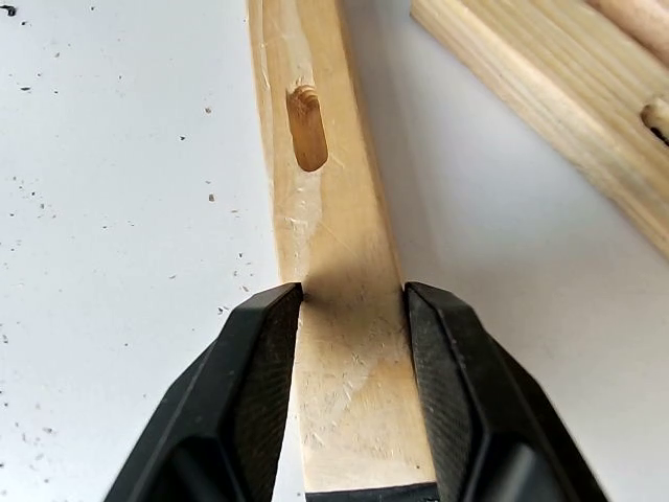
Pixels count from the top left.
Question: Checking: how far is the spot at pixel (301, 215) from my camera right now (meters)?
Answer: About 0.108 meters.

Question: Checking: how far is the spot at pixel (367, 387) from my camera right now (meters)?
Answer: About 0.093 meters.

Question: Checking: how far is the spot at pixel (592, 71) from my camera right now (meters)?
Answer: About 0.116 meters.

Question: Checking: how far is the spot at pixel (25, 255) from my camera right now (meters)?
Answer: About 0.137 meters.

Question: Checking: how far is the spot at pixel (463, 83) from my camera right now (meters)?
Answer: About 0.143 meters.

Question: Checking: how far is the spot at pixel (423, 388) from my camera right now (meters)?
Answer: About 0.080 meters.

